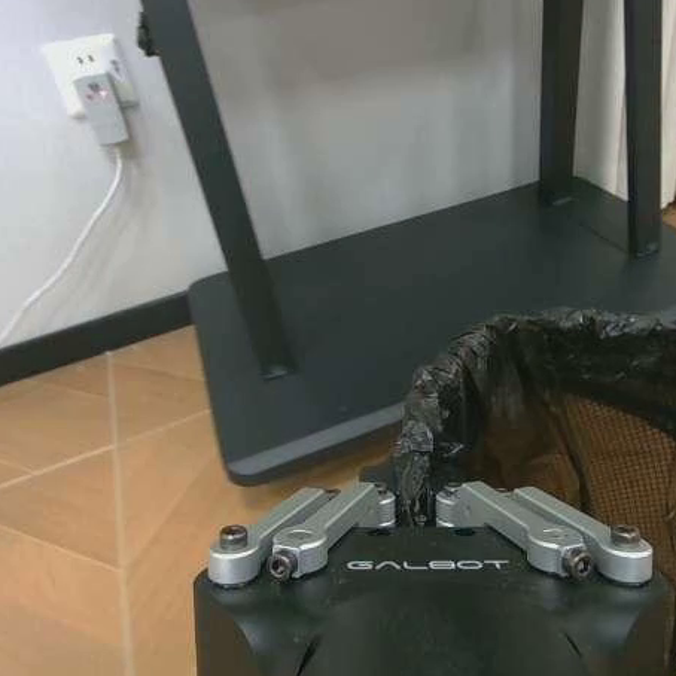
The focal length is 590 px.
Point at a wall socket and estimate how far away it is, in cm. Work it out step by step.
Position in the image: (73, 58)
Edge pixels: (58, 86), (122, 62)
Size in pixels = √((122 - 58)² + (86 - 62)²) = 68 px
Physical size ≈ 8.5 cm
Depth = focal length × physical size / size in pixels = 590 × 8.5 / 68 = 73.8 cm
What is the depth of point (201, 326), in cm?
80.5
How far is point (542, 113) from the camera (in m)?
0.903
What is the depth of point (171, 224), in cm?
88.1
